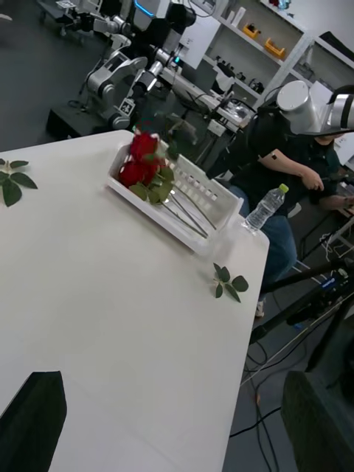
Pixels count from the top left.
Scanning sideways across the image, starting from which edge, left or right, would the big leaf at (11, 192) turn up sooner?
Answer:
left
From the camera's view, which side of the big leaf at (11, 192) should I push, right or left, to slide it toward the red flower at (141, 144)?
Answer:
left
